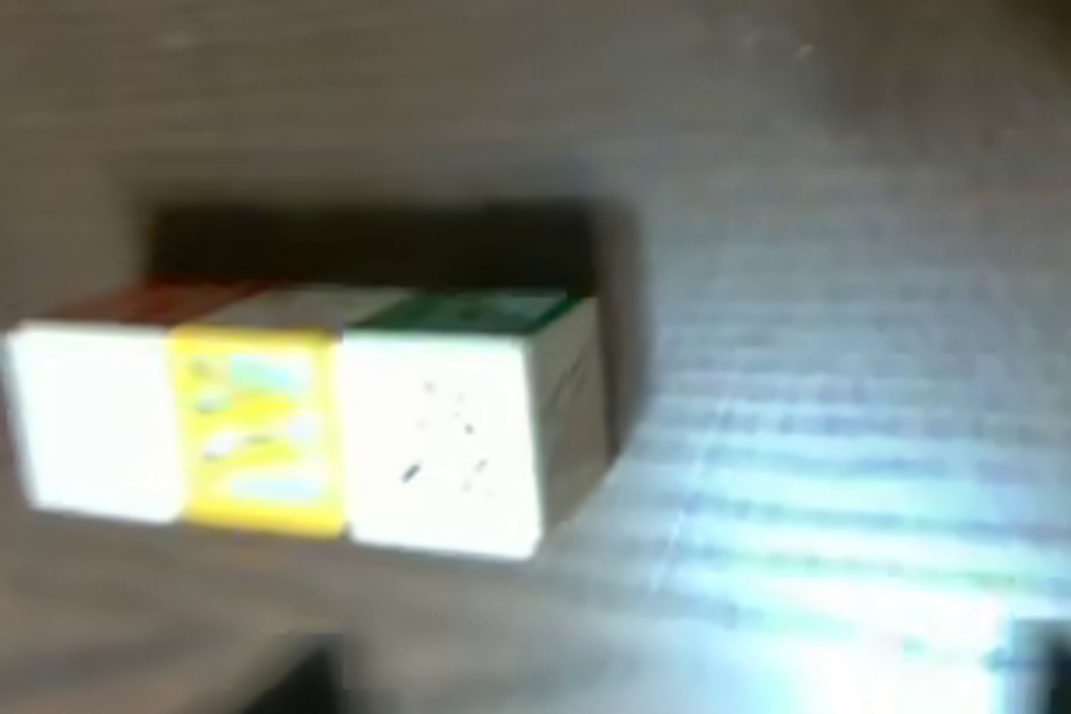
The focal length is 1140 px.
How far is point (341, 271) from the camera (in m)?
0.19
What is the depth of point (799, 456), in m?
0.17
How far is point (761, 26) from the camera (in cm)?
15.9
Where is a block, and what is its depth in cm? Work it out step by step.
Pixel: (463, 365)
Endpoints: (344, 432), (603, 420)
Size in the image = √((603 - 344)² + (432 - 420)²) = 259 px
Real size ≈ 3.8 cm
Distance from the camera = focal length · real size / size in the image = 1140 · 3.8 / 259 = 16.7 cm
